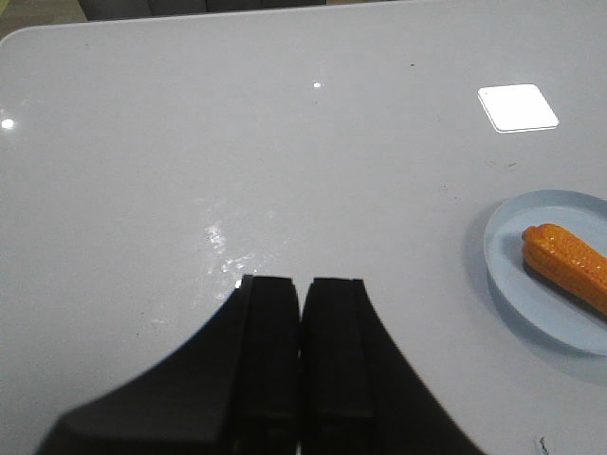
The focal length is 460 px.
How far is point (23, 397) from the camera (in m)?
0.397
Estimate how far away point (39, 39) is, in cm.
74.6
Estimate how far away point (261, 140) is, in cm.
59.3
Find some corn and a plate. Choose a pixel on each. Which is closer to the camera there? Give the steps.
Corn: at (555, 253), depth ~ 43.0 cm
Plate: at (579, 212), depth ~ 50.7 cm
Comparison: 43.0 < 50.7
Closer to the camera: corn
